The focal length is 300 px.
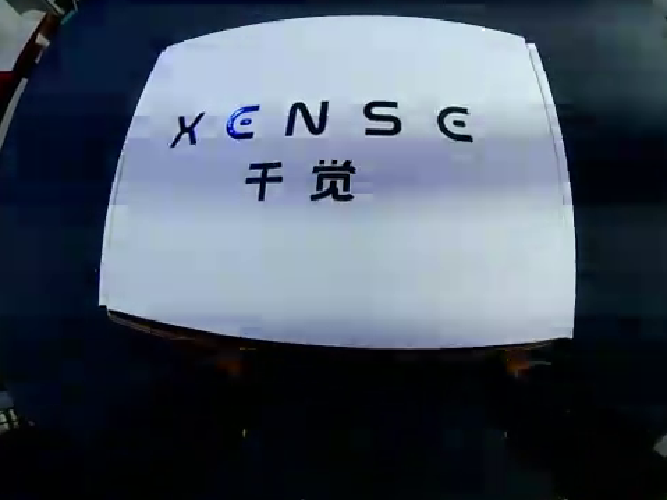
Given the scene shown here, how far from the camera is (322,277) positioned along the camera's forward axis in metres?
0.094

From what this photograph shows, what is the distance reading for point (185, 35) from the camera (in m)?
0.166

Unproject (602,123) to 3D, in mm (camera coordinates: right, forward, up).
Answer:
(173, 118, 84)

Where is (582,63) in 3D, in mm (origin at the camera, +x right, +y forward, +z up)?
(178, 124, 141)

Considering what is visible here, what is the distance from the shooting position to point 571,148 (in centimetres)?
12.0

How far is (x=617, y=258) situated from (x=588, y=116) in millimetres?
94

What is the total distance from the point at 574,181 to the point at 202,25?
0.922 ft

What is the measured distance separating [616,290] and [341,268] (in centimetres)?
15.7

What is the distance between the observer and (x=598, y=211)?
0.114 m

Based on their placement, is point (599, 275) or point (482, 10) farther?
point (482, 10)

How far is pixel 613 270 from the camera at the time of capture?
0.109 metres

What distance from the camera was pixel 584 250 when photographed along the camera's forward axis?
0.373 feet

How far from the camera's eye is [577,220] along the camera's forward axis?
0.116 meters

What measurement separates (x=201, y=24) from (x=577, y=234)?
0.977 ft

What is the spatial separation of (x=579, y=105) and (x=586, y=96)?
0.015m

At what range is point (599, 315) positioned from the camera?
4.24 inches

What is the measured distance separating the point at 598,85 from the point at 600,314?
0.164 meters

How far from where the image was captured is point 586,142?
11.8cm

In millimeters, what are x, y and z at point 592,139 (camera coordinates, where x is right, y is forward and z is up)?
(156, 118, 68)
